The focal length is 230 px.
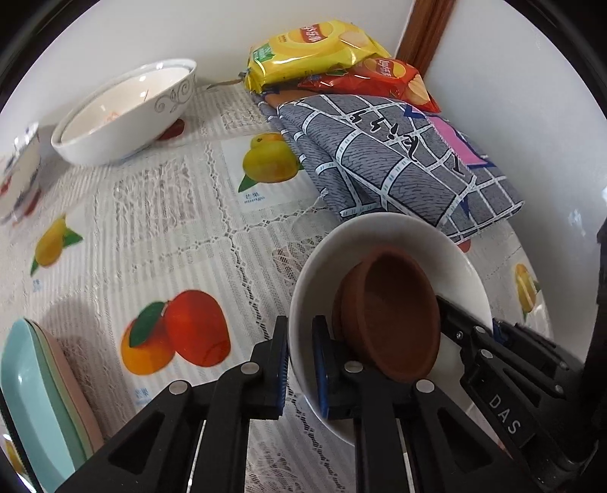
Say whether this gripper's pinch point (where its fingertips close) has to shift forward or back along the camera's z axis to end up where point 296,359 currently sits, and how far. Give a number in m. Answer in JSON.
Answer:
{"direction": "back", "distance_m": 0.041}

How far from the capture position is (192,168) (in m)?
0.188

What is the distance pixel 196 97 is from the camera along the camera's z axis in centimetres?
25.0

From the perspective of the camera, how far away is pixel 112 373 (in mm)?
112

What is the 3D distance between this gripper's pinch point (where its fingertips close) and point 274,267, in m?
0.048

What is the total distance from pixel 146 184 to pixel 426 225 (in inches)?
9.03

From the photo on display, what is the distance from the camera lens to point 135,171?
17.8 centimetres

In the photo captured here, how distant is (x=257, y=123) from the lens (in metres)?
0.230

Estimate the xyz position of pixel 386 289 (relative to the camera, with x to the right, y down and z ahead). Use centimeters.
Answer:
(4.8, 1.4, 12.3)

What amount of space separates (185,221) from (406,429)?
189 mm

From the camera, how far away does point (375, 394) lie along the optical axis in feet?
0.205

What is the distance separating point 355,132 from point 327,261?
106 mm

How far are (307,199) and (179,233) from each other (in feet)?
0.351

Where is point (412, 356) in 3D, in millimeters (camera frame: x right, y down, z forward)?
(61, 50, 109)

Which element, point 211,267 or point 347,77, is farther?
point 347,77

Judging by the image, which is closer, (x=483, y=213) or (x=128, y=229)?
(x=128, y=229)

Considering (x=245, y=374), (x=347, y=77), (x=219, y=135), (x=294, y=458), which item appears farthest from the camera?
(x=347, y=77)

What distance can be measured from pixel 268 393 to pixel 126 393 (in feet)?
0.410

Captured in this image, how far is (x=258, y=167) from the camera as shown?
197 millimetres

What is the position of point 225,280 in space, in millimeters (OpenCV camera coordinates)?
(-50, 11, 153)

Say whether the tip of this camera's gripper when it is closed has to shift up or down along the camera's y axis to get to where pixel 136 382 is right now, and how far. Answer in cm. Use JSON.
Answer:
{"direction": "down", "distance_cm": 4.6}

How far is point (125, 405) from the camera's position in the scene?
0.105m

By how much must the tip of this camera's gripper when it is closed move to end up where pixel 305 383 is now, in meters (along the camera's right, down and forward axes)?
(0.003, 0.014, -0.044)

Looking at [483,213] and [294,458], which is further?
[483,213]

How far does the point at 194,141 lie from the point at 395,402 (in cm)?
27.1

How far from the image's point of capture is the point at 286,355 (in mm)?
88

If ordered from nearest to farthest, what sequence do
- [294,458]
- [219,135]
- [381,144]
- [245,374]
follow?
1. [245,374]
2. [294,458]
3. [381,144]
4. [219,135]
